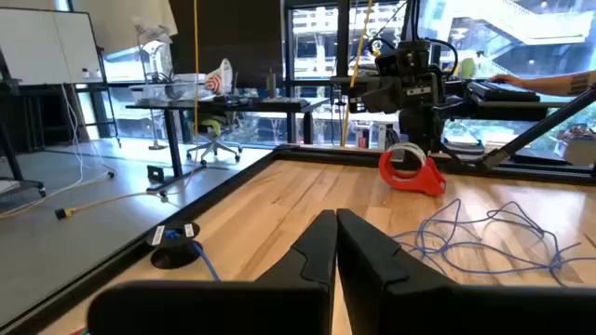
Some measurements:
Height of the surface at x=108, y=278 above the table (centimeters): 0
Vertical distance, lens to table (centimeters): 24
